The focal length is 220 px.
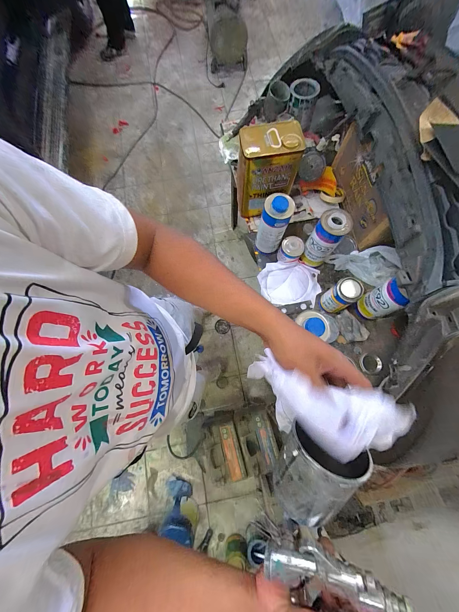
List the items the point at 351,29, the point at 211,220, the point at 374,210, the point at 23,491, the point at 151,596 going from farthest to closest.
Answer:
the point at 211,220, the point at 351,29, the point at 374,210, the point at 151,596, the point at 23,491

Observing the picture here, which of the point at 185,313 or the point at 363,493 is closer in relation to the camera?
the point at 185,313

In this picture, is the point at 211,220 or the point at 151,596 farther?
the point at 211,220

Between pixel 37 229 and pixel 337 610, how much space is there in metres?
0.478

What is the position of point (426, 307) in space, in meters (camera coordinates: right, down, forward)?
(0.431, 0.004, 0.487)

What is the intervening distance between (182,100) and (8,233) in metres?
2.732

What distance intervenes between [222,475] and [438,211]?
1245 millimetres

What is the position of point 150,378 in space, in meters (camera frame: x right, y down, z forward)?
(-0.115, 0.105, 0.325)

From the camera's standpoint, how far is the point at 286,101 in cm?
85.3

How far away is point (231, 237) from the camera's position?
165.1 centimetres

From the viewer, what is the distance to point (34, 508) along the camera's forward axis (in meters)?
0.186

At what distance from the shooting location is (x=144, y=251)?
0.309 meters

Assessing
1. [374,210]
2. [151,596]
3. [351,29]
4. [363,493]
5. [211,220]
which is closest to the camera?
[151,596]

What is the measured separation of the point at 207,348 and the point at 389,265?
103.6 centimetres

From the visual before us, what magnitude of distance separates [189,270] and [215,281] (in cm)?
4.1

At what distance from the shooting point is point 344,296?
2.007 feet

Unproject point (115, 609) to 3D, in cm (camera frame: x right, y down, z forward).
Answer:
(-12.9, 34.1, 25.0)

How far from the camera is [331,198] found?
0.833 metres

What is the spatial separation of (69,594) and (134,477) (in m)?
1.262

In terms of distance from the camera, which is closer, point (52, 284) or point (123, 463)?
point (52, 284)

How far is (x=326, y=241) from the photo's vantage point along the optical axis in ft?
2.050

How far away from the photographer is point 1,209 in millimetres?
163

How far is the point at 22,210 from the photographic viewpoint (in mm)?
176
